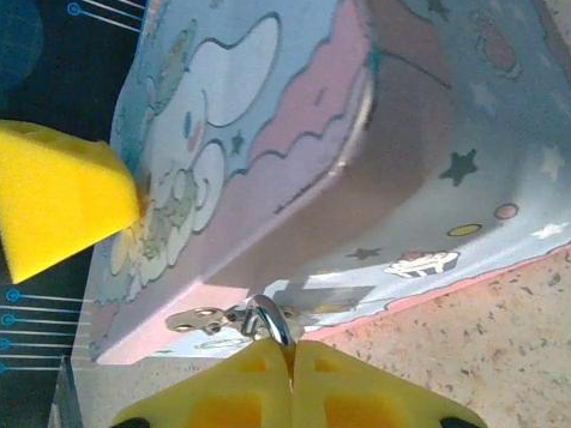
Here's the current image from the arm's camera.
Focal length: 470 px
Who is nearer to the camera, pixel x=176, y=342 or pixel x=460, y=253? Tell me briefly. That would be pixel x=460, y=253.
Pixel x=252, y=151 and pixel x=527, y=271: how much farther off is the second one (cm)? Tell me briefly. Estimated 2.9 centimeters.
Find the depth of pixel x=203, y=421. In cm, please. Tell me briefly. Estimated at 7.4 centimeters.
Compute the depth of pixel x=566, y=85 in camera coordinates. In cm, please. Tell me briefly. Looks like 10.1 centimeters.
